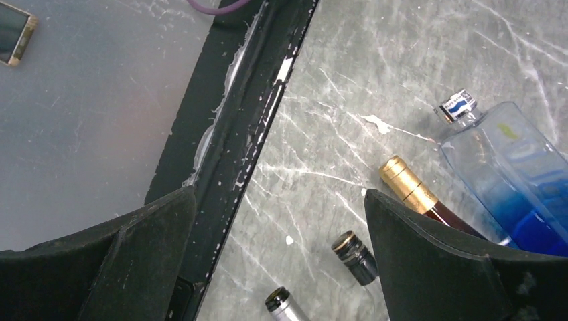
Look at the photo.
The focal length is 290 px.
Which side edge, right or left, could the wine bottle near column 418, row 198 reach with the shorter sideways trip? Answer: Right
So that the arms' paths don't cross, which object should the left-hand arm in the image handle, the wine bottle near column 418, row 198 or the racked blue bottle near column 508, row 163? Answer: The wine bottle
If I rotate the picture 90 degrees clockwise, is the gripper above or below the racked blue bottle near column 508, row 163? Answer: Above
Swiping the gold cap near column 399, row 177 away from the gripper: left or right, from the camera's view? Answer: Right
